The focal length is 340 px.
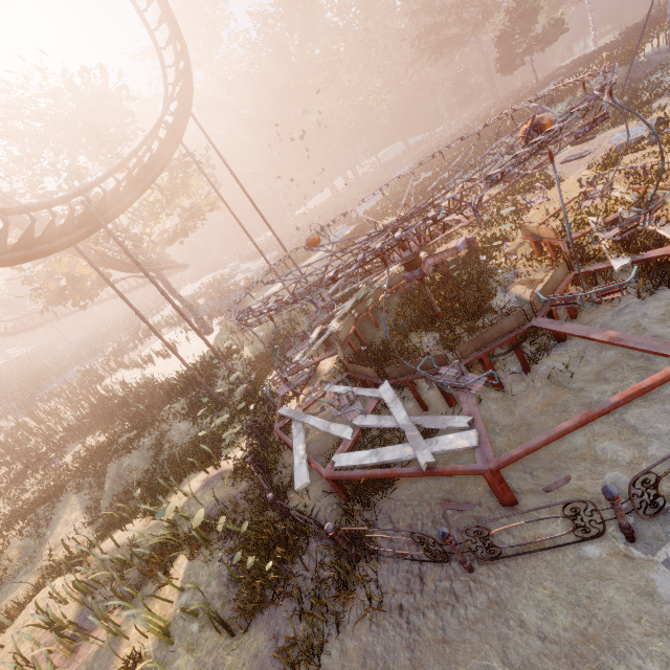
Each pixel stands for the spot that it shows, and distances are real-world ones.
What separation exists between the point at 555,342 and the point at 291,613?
7.52m

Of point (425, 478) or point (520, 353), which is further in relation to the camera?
point (520, 353)

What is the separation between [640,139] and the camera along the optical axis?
12.9 meters

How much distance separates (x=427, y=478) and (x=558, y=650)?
3.03 metres

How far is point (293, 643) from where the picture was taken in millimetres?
5246

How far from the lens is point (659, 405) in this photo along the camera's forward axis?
511 centimetres

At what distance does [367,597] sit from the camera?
5.18 m

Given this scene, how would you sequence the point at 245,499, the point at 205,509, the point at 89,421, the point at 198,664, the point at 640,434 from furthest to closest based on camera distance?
the point at 89,421, the point at 205,509, the point at 245,499, the point at 198,664, the point at 640,434

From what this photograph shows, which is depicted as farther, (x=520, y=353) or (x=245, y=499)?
(x=245, y=499)

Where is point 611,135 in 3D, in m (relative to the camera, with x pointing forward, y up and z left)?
(16.20, 9.65, -13.39)

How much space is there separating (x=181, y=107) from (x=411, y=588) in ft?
69.9

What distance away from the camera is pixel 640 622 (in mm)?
3521

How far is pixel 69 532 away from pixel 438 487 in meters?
15.4

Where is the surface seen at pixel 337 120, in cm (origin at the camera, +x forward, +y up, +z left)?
(5903, 3772, -46)

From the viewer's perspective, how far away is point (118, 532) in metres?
12.2

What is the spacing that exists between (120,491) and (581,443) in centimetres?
1644

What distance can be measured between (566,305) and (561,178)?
1201cm

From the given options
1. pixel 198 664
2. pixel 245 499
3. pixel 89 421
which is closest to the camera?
pixel 198 664

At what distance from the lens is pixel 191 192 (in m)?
27.0

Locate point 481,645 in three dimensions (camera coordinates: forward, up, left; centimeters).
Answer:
(406, -376, -177)

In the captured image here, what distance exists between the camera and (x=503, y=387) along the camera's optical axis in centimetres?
735

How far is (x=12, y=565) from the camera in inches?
514

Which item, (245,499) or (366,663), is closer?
(366,663)
